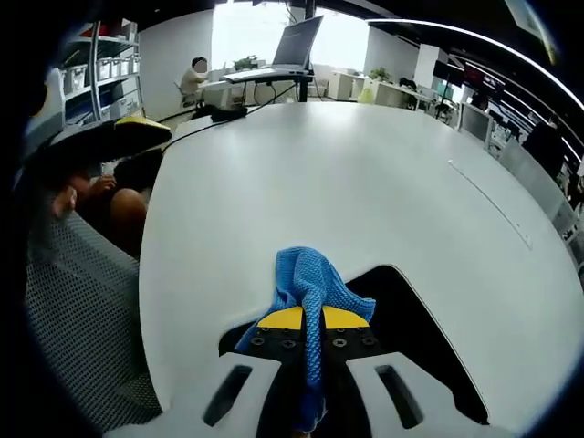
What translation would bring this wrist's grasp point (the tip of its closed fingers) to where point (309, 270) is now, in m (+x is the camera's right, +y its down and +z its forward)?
(-0.008, -0.022, 0.003)

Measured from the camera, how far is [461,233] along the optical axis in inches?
7.60

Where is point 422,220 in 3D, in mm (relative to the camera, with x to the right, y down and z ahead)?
(142, -2, 203)

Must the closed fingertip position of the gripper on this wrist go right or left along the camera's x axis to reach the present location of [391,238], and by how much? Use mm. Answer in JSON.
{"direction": "right", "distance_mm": 77}

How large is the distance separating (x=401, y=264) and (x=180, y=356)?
0.665 feet

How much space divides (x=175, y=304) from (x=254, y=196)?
0.464ft

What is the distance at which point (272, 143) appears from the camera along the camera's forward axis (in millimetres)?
311

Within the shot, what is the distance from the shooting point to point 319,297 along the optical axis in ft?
0.361

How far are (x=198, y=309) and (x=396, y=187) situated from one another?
0.270m

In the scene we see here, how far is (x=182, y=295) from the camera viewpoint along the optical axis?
0.128 meters

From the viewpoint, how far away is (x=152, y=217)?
183 mm

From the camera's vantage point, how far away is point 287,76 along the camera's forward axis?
0.526m

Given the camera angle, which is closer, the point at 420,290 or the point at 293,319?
the point at 293,319

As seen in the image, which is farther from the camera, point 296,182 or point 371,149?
point 371,149

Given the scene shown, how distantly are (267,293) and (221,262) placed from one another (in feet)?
0.165

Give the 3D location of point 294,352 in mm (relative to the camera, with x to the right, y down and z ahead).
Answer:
(-4, 50, 62)

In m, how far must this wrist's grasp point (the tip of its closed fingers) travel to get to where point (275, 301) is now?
0.033

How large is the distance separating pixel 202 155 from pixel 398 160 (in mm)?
345

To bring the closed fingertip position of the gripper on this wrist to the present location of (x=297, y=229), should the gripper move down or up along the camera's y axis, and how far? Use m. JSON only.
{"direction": "up", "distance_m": 0.048}

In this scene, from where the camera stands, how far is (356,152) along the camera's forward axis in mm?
305

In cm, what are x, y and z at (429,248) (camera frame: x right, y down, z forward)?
(13.3, 2.8, 17.4)

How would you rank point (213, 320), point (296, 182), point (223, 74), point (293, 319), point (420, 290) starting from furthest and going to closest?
point (223, 74), point (296, 182), point (420, 290), point (213, 320), point (293, 319)

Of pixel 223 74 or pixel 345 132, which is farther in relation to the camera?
pixel 223 74

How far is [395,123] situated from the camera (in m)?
0.498

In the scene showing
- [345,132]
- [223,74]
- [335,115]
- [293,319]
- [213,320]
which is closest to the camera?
[293,319]

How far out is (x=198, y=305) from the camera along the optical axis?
12.5cm

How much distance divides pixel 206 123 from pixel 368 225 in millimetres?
460
